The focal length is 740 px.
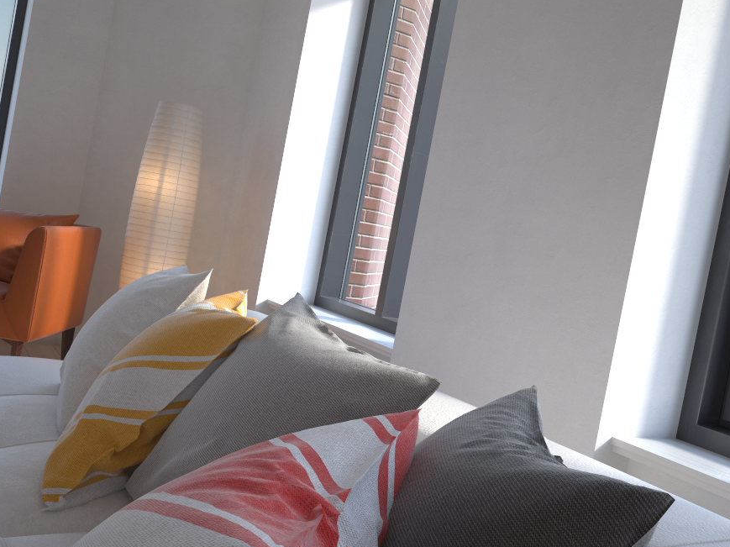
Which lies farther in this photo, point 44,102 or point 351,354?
point 44,102

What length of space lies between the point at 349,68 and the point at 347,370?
3124 millimetres

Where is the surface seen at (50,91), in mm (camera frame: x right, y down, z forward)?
(-1907, -1107, 4518)

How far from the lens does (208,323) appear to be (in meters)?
1.46

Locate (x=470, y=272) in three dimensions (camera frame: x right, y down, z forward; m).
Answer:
(0.36, 0.00, 2.51)

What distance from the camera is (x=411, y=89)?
3.81m

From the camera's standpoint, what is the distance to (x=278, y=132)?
3988mm

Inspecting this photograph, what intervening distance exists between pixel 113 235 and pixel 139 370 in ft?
11.2

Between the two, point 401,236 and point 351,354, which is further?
point 401,236

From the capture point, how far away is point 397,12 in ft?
13.2

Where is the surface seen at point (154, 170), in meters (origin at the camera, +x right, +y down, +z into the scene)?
(-1.13, -0.56, 4.00)

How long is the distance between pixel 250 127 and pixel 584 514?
156 inches

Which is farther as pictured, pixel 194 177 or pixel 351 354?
pixel 194 177

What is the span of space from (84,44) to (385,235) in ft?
7.62

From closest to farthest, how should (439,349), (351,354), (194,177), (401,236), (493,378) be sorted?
(351,354) < (493,378) < (439,349) < (401,236) < (194,177)

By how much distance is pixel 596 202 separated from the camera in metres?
2.09

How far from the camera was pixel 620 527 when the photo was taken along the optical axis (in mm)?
576

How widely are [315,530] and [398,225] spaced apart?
2968 mm

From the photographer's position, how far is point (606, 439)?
2007mm

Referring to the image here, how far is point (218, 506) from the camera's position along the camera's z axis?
52 cm

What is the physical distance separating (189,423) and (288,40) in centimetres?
316

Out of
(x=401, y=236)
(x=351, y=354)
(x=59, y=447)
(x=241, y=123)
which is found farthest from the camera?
(x=241, y=123)

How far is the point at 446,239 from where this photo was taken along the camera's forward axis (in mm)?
2644
